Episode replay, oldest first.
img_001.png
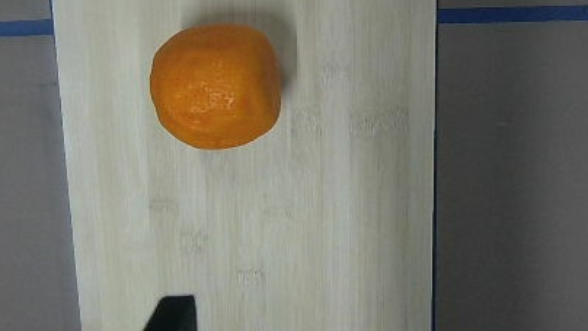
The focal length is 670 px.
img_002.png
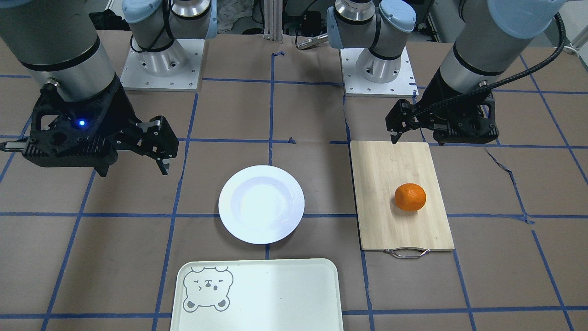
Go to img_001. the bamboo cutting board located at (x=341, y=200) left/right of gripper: left
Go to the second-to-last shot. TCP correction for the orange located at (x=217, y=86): left by 81 mm / up by 27 mm
